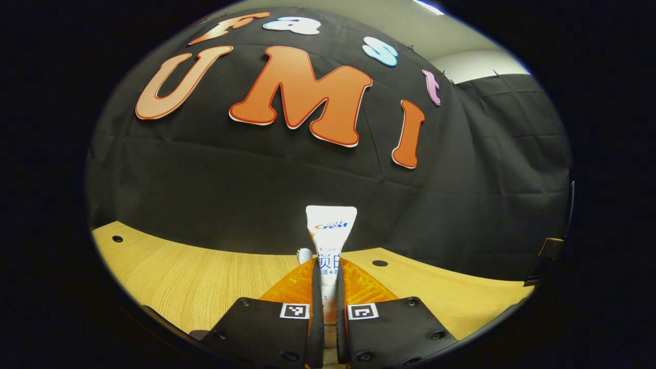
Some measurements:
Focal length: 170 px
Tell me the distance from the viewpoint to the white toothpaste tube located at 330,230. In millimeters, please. 133 mm
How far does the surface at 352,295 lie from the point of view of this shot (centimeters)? 7.4 cm
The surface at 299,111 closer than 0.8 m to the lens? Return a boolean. true
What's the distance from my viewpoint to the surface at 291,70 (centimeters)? 34.5 cm
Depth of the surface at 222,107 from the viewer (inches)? 11.8 in
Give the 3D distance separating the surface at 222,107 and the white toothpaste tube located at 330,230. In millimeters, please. 418 mm
